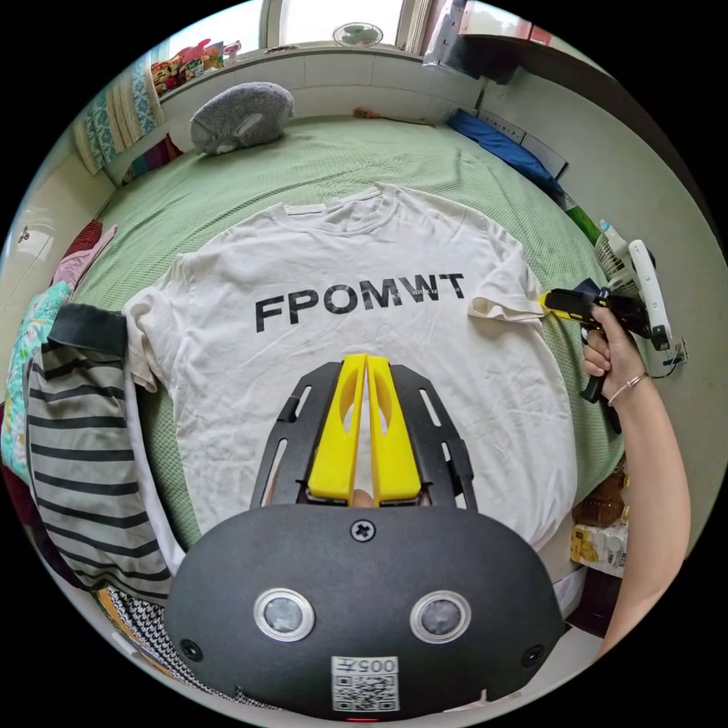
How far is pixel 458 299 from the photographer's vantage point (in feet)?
0.899

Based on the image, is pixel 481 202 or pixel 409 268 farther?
pixel 481 202

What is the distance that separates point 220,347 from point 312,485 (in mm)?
251

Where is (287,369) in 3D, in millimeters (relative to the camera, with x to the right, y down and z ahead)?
(-95, -3, 240)

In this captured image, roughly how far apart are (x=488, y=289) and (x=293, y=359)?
29.3cm

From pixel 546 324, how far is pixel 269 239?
1.523ft

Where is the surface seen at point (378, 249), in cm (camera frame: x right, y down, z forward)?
(1.7, -18.3, 28.9)

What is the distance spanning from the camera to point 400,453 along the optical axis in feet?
0.243

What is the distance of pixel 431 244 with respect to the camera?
0.988ft

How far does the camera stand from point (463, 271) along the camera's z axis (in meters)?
0.289

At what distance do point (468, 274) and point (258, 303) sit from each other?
0.306 metres

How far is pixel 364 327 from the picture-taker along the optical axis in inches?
10.15

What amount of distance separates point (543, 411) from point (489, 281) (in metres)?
0.210

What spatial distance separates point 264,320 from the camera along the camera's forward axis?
0.251 m

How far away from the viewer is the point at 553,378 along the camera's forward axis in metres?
0.248

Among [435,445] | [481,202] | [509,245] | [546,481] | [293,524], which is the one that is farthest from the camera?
[481,202]

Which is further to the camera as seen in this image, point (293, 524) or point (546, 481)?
point (546, 481)

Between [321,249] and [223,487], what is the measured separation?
1.128 ft

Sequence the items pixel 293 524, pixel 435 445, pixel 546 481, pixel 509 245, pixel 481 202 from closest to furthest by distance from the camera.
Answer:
1. pixel 293 524
2. pixel 435 445
3. pixel 546 481
4. pixel 509 245
5. pixel 481 202

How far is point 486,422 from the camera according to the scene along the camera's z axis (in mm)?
235

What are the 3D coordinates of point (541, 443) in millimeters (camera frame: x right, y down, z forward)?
(246, 101, 232)

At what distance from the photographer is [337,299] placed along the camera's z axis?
265 mm

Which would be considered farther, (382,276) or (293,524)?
(382,276)
